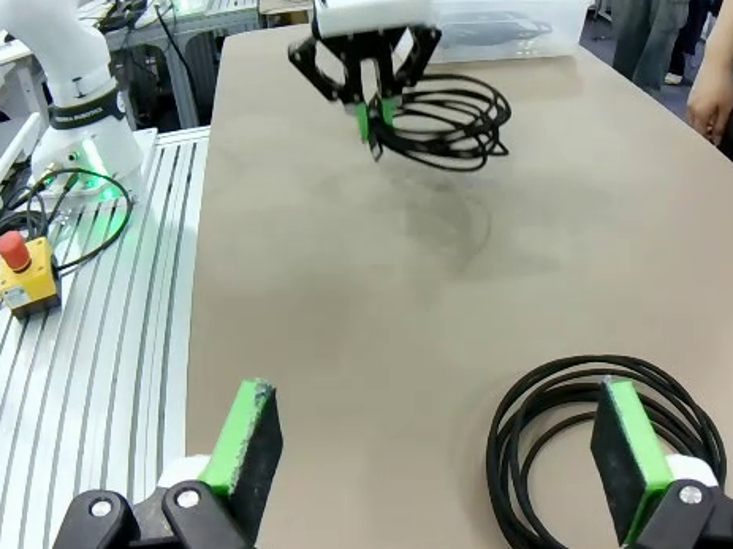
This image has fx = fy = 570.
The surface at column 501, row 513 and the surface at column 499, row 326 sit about sixteen centimetres from each other.
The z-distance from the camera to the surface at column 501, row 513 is twenty-nine centimetres.
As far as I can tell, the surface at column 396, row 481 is thirty-two centimetres from the camera.
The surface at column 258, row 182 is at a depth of fifty-eight centimetres.
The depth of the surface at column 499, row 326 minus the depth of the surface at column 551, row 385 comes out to six centimetres.
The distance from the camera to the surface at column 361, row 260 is forty-eight centimetres.
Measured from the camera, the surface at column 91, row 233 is eighty centimetres away.
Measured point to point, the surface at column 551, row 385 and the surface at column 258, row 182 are thirty-seven centimetres apart.
